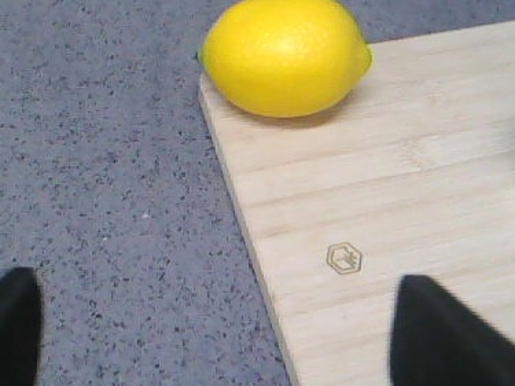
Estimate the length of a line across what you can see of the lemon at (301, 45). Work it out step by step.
True span ≈ 7.9 cm
Edges: (217, 88), (354, 19)
Span in pixels = √((354 - 217)² + (88 - 19)²) = 153 px
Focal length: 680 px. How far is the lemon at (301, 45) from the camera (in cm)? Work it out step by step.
Distance from the camera = focal length × true span / span in pixels = 680 × 7.9 / 153 = 35.1 cm
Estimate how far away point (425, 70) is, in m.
0.408
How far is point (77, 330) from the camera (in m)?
0.314
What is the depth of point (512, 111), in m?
0.389
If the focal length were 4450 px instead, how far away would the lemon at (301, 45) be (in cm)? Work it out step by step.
Distance from the camera = focal length × true span / span in pixels = 4450 × 7.9 / 153 = 229.8 cm
